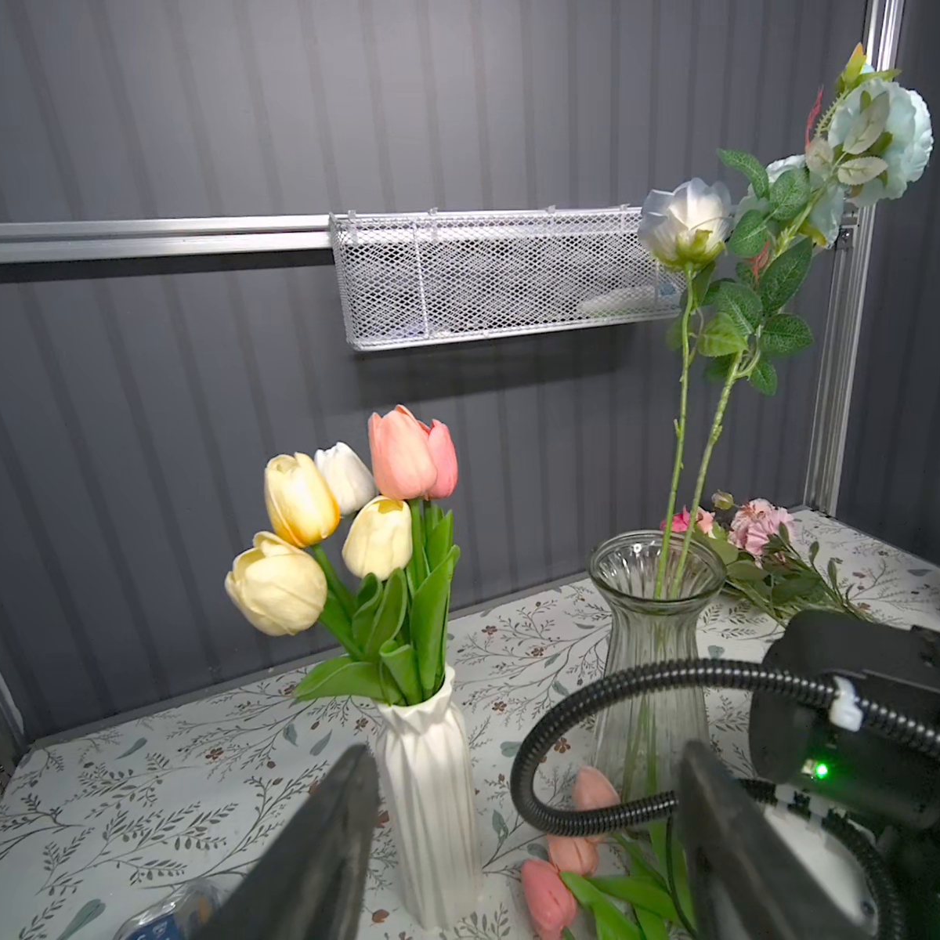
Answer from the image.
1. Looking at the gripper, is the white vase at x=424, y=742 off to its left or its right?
left
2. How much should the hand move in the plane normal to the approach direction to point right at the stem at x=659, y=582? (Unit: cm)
10.7 cm to the right, 16.8 cm down
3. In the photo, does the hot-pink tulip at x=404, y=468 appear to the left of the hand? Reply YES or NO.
YES
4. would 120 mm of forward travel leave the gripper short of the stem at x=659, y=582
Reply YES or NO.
YES
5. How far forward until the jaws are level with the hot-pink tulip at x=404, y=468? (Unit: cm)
17.7 cm
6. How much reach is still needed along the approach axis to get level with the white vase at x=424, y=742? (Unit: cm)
16.1 cm
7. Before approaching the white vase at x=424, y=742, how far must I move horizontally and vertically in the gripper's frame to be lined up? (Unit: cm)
6.1 cm to the left, 20.4 cm down
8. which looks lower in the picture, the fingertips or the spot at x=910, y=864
the spot at x=910, y=864
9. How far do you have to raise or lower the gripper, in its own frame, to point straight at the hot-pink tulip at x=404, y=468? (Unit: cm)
3.2 cm down
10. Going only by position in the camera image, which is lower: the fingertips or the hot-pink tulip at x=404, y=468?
the fingertips
